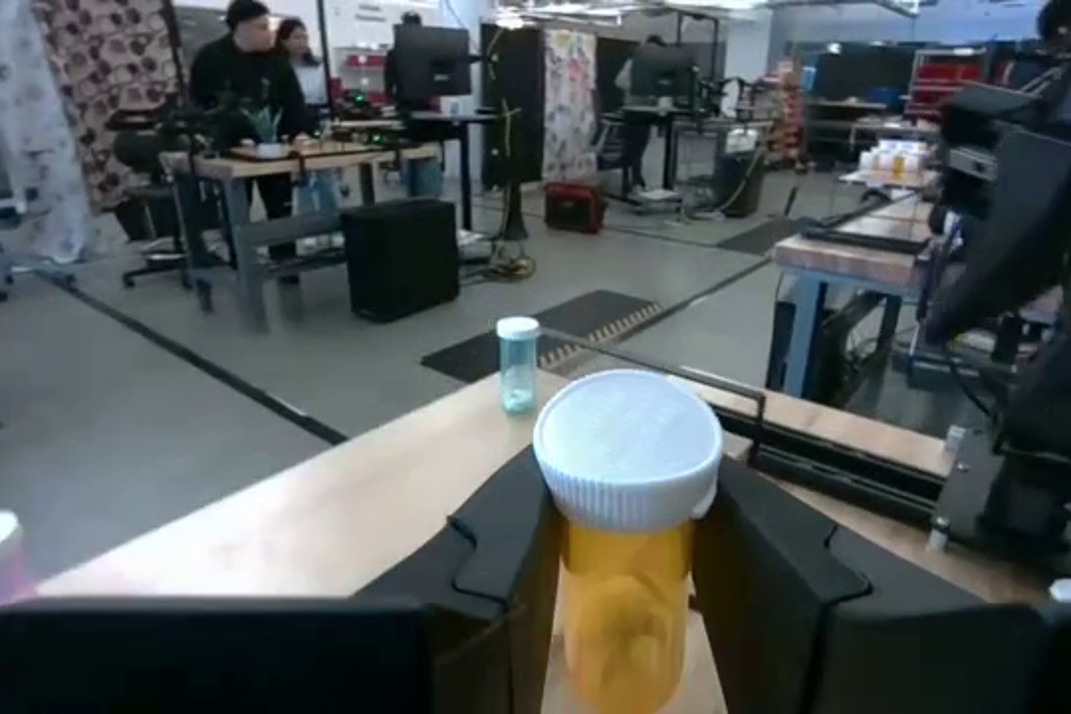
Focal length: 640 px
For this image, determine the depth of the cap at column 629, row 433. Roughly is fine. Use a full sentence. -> Measured from the camera, the cap at column 629, row 433 is 0.09 m away.
